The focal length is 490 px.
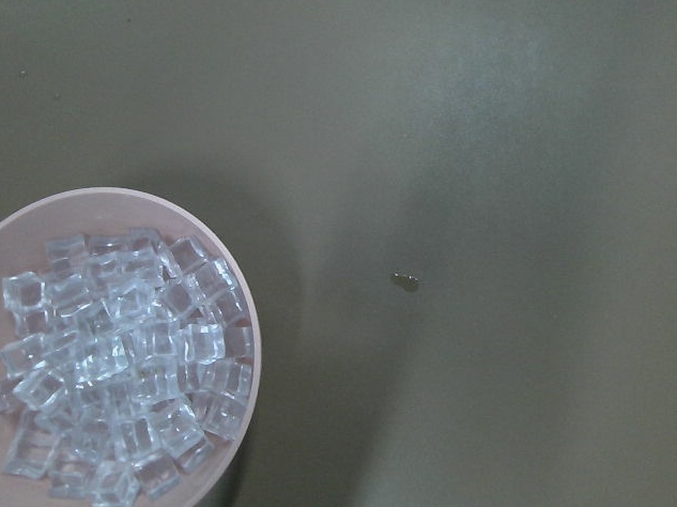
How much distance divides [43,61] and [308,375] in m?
0.351

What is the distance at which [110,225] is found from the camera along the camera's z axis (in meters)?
0.333

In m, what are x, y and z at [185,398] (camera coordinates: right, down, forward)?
(-0.096, 0.091, 0.312)

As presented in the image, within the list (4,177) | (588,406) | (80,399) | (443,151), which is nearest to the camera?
(80,399)

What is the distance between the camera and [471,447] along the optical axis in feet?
1.125

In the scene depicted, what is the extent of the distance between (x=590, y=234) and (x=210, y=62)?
1.081ft

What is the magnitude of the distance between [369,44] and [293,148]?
10.7cm

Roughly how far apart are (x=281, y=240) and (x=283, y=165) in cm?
6.0

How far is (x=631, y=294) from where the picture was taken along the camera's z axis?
0.352m

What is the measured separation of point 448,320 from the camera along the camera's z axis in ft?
1.178

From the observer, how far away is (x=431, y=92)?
391 mm

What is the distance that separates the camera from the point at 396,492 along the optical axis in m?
0.342

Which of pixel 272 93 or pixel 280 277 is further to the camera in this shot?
pixel 272 93

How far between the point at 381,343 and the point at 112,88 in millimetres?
305

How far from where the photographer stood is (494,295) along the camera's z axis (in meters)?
0.360

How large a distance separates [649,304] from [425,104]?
220 mm

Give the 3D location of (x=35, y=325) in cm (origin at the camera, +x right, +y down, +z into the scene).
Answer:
(-20.1, 4.8, 32.7)

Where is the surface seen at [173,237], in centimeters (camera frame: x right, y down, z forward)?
(-10.9, -1.0, 32.9)

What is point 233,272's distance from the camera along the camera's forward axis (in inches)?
11.18

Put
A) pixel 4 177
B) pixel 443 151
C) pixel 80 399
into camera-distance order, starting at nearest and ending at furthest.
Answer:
pixel 80 399, pixel 443 151, pixel 4 177

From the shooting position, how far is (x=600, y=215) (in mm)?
364

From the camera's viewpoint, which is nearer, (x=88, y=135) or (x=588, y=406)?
(x=588, y=406)

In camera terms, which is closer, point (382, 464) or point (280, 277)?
point (382, 464)
